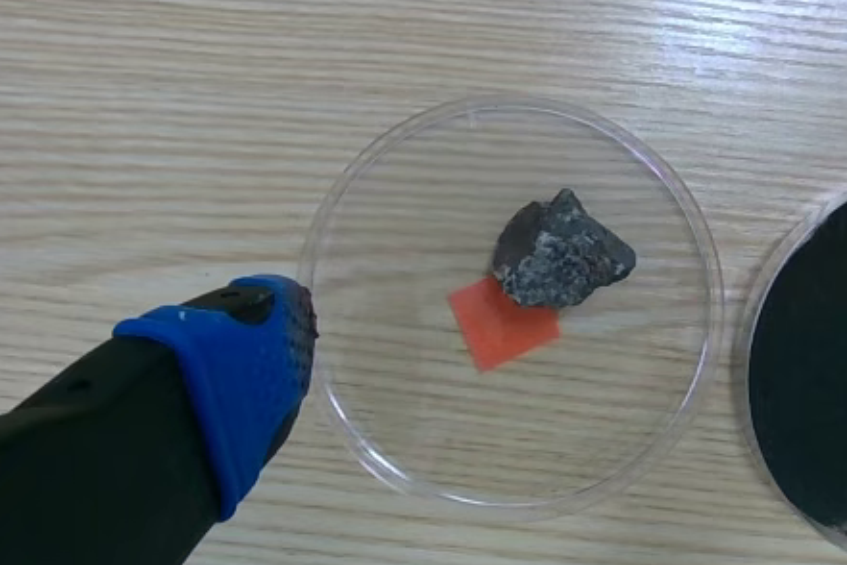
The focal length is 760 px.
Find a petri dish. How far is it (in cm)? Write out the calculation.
Pixel: (542, 435)
Edges: (509, 97), (509, 517)
Size in the image = 517 - 97 = 420 px
Actual size ≈ 9.9 cm
Depth = focal length × actual size / size in the image = 760 × 9.9 / 420 = 17.9 cm
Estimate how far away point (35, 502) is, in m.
0.064
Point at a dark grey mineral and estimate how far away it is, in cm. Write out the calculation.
Pixel: (556, 254)
Edges: (517, 301), (594, 221)
Size in the image = √((594 - 517)² + (301 - 221)²) = 111 px
Actual size ≈ 2.5 cm
Depth = focal length × actual size / size in the image = 760 × 2.5 / 111 = 17.1 cm
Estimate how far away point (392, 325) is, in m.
0.176
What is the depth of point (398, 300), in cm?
17.6
